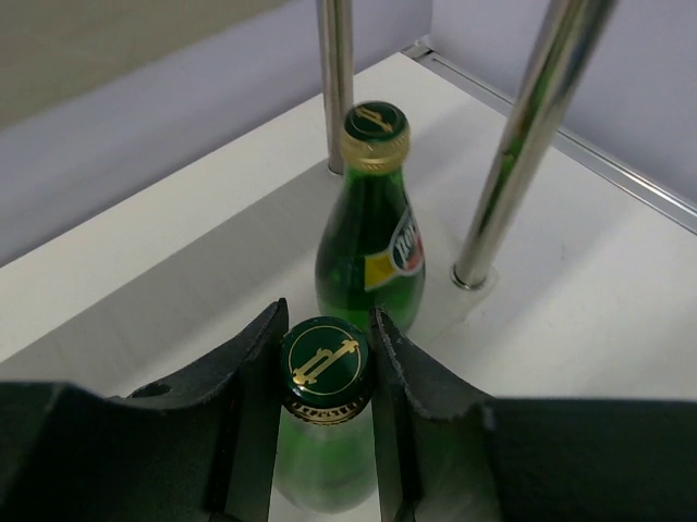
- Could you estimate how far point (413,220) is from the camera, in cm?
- 21.1 cm
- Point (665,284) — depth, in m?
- 0.404 m
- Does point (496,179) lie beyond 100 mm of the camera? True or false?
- true
